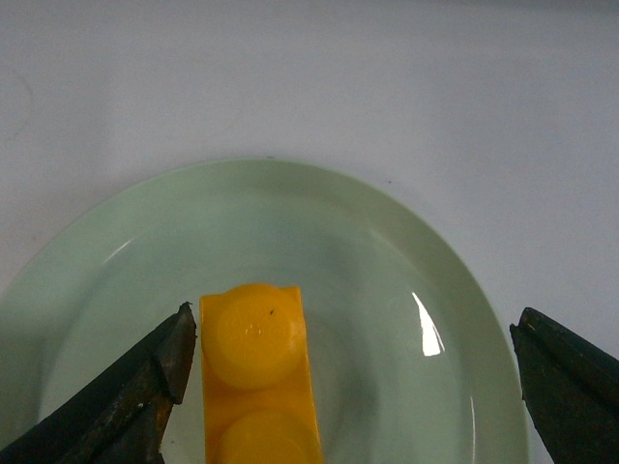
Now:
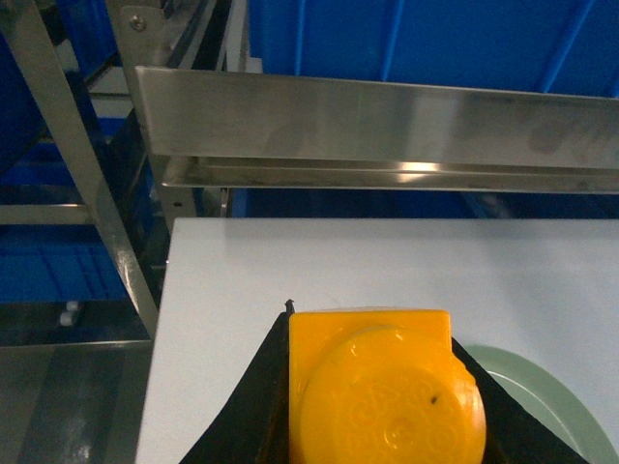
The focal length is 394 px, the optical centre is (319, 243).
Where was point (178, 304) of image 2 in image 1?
out of view
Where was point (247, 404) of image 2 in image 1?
on the gripper
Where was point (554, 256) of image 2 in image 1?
[520, 44]
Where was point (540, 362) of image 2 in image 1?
[442, 213]
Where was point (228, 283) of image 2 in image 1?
out of view
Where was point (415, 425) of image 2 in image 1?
moved
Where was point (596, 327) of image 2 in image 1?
[564, 159]
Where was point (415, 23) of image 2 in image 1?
out of view
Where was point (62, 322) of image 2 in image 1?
out of view
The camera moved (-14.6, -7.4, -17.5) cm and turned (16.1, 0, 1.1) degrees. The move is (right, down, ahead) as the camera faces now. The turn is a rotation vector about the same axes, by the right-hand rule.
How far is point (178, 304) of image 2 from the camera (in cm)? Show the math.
In image 1: out of view, so can't triangulate
Depth by eye ≈ 35.7 cm
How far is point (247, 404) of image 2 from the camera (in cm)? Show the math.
In image 1: it moves with the camera, so can't triangulate
Depth by eye ≈ 6.7 cm
